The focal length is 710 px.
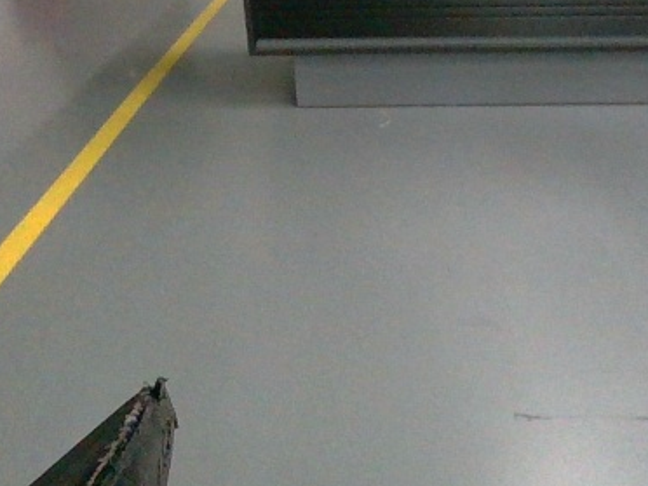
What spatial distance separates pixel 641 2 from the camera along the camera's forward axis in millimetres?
1488

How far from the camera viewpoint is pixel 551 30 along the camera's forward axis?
1.533m

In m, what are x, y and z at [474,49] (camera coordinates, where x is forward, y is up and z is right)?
(1.575, 0.446, 0.346)

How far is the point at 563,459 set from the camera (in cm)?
79.1

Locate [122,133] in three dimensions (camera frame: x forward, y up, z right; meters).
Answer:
(1.665, 0.256, -0.462)

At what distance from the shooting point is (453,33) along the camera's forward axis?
155.3cm

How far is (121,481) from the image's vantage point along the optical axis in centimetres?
8.6

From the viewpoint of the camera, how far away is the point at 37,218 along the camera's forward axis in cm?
133.4

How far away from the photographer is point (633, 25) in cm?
151.3

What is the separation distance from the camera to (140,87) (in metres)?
1.928

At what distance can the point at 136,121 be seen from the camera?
1727mm
